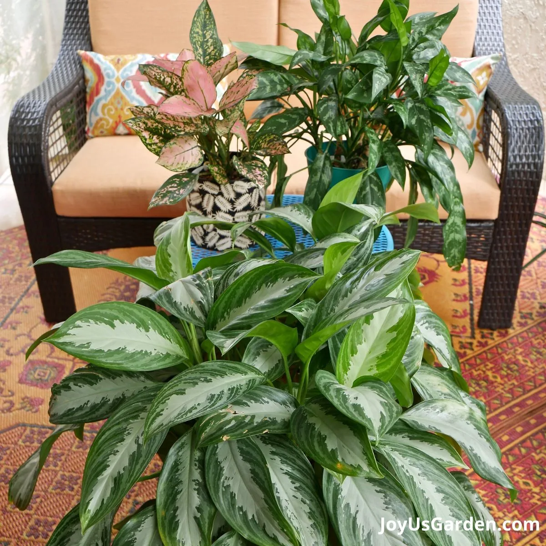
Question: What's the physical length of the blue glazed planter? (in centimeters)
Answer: 18

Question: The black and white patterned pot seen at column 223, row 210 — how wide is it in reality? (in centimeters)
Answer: 16

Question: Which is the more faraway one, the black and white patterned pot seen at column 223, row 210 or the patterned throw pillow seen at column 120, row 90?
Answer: patterned throw pillow

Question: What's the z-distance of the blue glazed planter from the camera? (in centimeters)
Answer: 174

